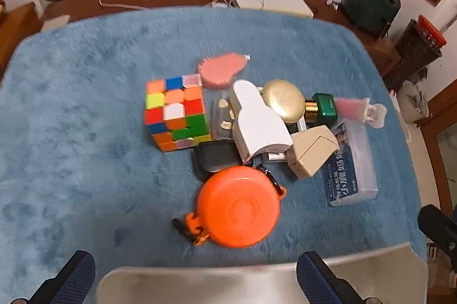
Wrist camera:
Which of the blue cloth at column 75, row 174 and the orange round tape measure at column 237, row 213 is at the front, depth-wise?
The orange round tape measure is closer.

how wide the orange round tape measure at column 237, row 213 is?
I'd say 7.4 centimetres.

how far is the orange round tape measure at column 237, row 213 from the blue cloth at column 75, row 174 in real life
roughly 18.0 centimetres

